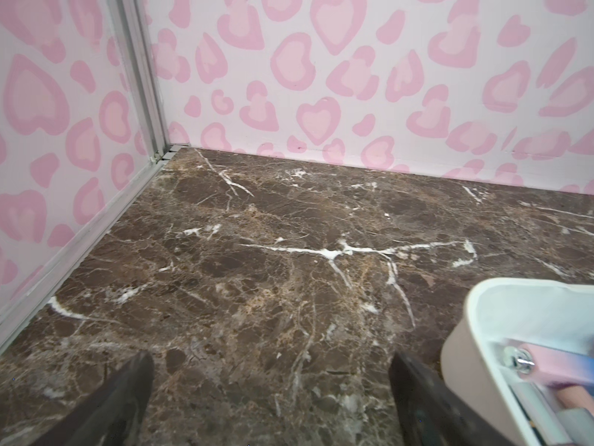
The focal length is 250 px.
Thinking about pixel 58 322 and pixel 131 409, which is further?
pixel 58 322

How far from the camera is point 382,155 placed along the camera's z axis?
466mm

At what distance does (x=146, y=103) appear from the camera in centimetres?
39.2

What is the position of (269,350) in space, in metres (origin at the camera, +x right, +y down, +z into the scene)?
(-0.023, 0.096, 0.202)

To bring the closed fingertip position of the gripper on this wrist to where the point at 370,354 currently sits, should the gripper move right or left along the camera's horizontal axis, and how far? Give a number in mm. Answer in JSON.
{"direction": "right", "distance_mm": 68}

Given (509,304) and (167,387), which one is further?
(509,304)

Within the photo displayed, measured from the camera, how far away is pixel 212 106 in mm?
424

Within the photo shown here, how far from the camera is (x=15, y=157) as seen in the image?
23.3 cm

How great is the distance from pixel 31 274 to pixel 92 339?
164mm

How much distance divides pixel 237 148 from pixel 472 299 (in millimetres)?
409

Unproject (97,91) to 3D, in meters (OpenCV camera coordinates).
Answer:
(-0.274, -0.169, 0.315)

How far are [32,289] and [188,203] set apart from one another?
193 mm

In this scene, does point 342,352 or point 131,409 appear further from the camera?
point 342,352

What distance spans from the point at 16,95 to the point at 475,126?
609mm

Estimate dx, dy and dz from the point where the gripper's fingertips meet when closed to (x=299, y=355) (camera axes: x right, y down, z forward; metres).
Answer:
(0.010, 0.049, 0.107)

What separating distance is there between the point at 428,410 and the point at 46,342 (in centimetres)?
25.9

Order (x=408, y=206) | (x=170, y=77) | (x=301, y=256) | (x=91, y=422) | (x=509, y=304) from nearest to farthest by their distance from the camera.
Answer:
(x=91, y=422)
(x=509, y=304)
(x=301, y=256)
(x=408, y=206)
(x=170, y=77)

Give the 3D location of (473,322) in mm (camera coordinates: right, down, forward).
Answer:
(108, 58, 167)

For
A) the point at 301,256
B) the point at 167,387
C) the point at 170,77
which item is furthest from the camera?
the point at 170,77

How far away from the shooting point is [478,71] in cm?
38.9

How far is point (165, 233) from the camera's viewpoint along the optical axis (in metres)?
0.275

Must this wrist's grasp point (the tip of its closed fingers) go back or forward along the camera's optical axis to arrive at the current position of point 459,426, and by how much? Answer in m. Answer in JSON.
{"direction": "back", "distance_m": 0.024}

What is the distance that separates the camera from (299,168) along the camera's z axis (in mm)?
414

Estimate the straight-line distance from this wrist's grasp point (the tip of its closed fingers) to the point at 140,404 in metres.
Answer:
0.047

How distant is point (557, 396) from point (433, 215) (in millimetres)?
203

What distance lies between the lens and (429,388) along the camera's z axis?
0.083 m

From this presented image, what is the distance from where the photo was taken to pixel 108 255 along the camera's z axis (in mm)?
246
